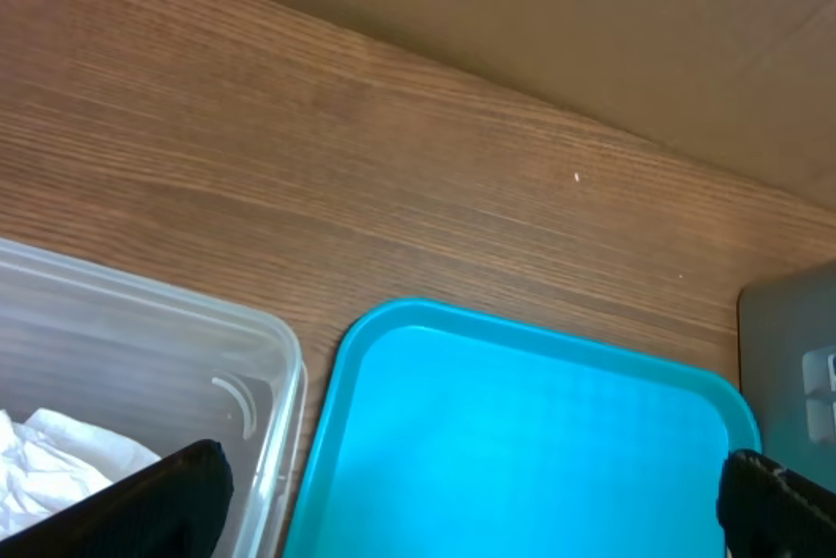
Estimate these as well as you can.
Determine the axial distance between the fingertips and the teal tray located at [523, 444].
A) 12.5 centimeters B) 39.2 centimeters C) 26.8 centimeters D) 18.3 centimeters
D)
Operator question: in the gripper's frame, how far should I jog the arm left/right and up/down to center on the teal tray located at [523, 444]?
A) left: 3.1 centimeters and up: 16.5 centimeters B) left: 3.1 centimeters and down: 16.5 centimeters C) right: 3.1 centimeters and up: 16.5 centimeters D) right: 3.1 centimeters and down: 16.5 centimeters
D)
